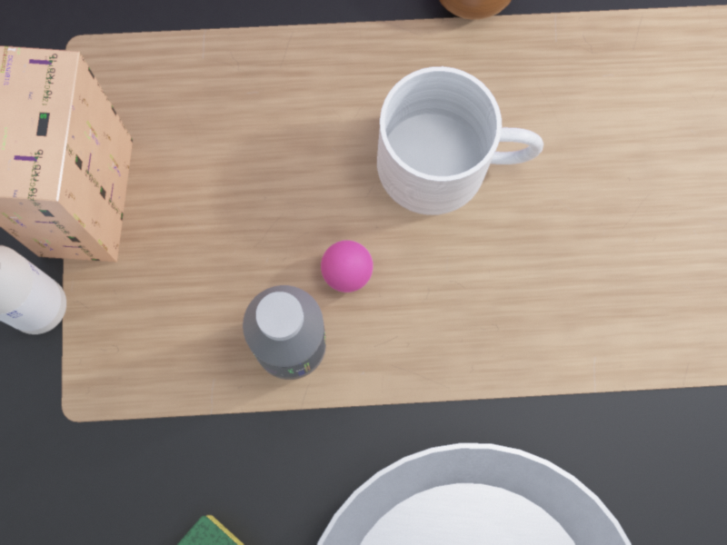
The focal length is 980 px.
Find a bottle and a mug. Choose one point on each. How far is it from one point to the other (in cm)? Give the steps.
Bottle: pixel (285, 331), depth ≈ 63.1 cm
Mug: pixel (443, 140), depth ≈ 78.8 cm
Gap across the image ≈ 18.4 cm
Depth gap = 78.8 − 63.1 = 15.7 cm
Straight-line distance = √(gap across the image² + depth gap²) = √(18.4² + 15.7²) = 24.2 cm
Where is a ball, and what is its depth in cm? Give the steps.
Pixel: (346, 266)
Opposite edges: (328, 284), (365, 248)
Apparent span = √((365 − 328)² + (284 − 248)²) = 52 px
Actual span ≈ 3.9 cm
Depth = focal length × actual span ÷ apparent span = 980 × 3.9 ÷ 52 = 73.5 cm
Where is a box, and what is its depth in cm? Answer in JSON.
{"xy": [60, 156], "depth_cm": 61.6}
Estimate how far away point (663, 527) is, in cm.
72.7
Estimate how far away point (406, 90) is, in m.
0.730
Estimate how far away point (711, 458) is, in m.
0.739
